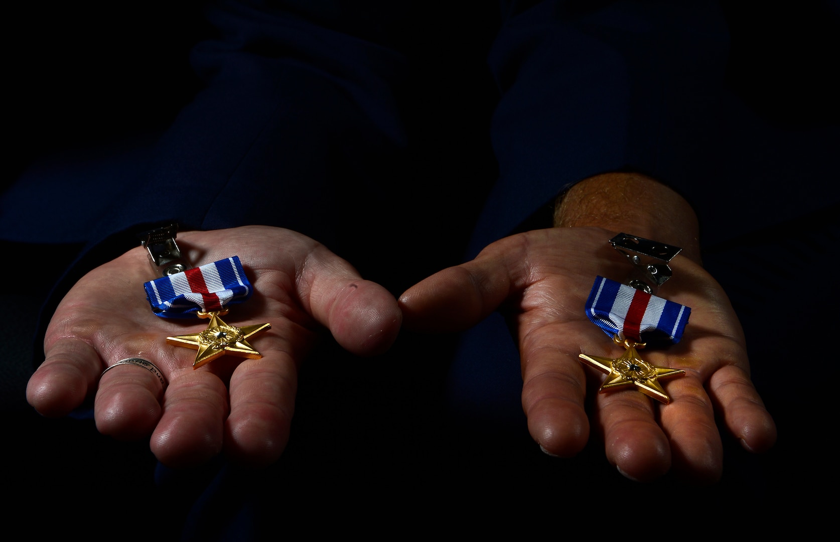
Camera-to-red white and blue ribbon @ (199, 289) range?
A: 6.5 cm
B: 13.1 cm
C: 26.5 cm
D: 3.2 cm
C
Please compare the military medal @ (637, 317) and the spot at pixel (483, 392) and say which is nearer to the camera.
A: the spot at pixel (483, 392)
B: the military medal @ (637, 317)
B
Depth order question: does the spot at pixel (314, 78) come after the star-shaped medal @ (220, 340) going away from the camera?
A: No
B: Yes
B
